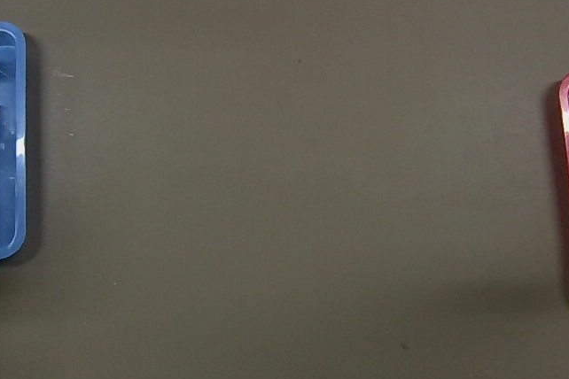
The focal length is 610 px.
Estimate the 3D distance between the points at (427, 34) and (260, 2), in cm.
24.8
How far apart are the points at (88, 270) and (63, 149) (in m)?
0.176
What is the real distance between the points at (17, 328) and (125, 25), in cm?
45.3
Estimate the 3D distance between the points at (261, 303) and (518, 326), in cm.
35.6
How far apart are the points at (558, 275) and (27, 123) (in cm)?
76.7
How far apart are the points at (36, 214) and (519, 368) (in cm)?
70.2
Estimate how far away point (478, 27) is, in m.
0.882
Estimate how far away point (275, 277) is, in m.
0.843
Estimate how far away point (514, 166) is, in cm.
85.9
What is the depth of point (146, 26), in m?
0.882
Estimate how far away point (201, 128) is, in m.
0.872
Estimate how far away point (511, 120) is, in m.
0.871
